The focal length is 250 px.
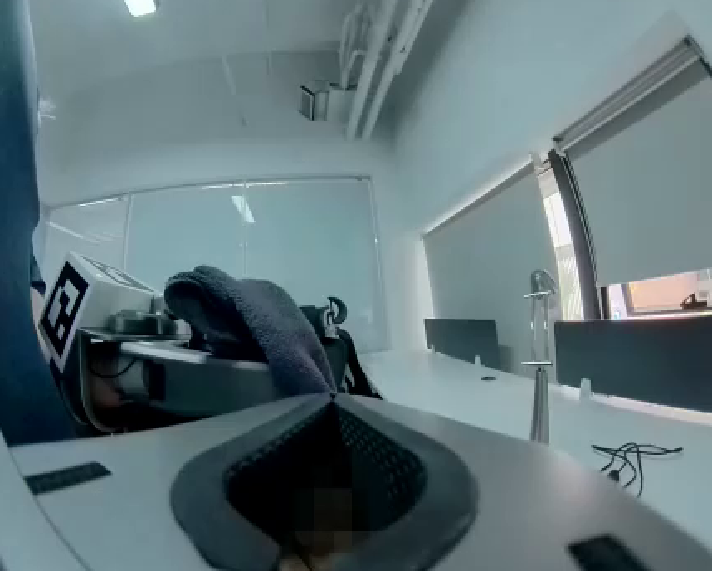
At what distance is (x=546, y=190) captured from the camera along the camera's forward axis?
1.035 m

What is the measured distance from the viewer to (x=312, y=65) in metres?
2.197

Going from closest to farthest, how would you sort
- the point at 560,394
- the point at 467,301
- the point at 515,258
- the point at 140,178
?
the point at 560,394 → the point at 515,258 → the point at 467,301 → the point at 140,178

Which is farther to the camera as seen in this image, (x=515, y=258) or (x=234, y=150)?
(x=234, y=150)

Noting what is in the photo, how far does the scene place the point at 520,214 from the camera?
3.753 feet

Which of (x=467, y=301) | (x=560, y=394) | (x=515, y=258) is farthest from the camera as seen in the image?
(x=467, y=301)

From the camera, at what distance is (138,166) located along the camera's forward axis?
1868mm

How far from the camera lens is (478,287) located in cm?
153.4

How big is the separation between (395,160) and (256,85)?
1.742 meters

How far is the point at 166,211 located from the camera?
190.2 cm

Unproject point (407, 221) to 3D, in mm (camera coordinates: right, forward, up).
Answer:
(471, 2216, 579)

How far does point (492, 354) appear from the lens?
1.176 metres

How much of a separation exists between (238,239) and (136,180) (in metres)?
1.325

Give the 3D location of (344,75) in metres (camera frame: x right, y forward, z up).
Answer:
(-0.079, 1.769, 1.812)

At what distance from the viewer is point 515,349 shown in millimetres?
1214

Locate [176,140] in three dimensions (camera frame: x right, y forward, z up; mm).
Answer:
(-1812, 1966, 1477)

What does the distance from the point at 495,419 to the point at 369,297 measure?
157.3 centimetres

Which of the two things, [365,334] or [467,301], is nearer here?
[467,301]

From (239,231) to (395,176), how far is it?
1.586 m

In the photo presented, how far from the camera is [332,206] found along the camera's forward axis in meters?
2.213

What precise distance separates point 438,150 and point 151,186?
2566 millimetres

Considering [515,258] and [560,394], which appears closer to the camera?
[560,394]

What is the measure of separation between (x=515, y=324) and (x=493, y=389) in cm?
46.5
